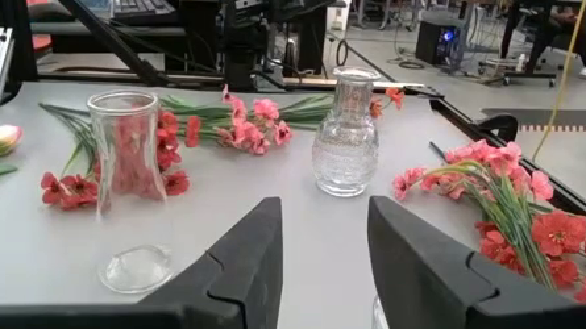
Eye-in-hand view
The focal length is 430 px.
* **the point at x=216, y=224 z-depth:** 40cm
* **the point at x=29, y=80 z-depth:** 73cm
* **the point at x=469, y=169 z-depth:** 46cm
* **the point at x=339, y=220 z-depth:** 42cm
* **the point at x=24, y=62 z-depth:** 70cm
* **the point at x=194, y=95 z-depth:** 72cm
